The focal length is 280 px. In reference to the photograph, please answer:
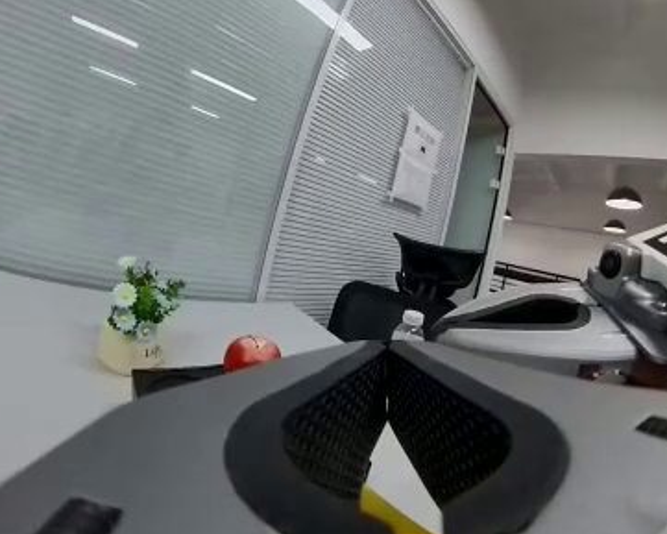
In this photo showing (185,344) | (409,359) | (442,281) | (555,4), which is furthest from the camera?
(555,4)

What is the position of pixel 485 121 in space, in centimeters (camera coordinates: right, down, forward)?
(132.4, -125.6, 198.3)

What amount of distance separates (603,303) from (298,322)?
2.727 feet

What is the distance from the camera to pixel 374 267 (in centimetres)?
132.3

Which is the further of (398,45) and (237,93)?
(398,45)

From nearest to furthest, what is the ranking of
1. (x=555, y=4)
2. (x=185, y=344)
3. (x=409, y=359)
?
(x=409, y=359) < (x=185, y=344) < (x=555, y=4)

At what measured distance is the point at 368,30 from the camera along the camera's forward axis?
923 millimetres

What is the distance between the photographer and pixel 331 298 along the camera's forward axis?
121.1 centimetres

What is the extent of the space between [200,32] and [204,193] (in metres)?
0.485

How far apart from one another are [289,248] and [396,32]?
1.131 m

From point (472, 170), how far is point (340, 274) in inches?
69.74

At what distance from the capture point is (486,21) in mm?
1380

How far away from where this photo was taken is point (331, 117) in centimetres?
96.5

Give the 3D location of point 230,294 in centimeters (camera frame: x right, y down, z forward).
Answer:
(-34.5, 9.8, 95.0)

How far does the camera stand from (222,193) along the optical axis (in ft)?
2.745

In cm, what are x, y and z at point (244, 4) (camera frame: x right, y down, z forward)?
(-32.9, -80.5, 64.3)

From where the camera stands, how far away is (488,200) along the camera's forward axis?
2147mm

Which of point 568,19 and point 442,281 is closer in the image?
point 442,281

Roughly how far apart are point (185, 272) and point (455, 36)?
6.092 ft

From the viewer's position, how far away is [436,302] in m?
0.943

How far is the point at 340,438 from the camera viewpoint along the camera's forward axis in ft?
0.289

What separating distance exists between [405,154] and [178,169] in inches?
38.79
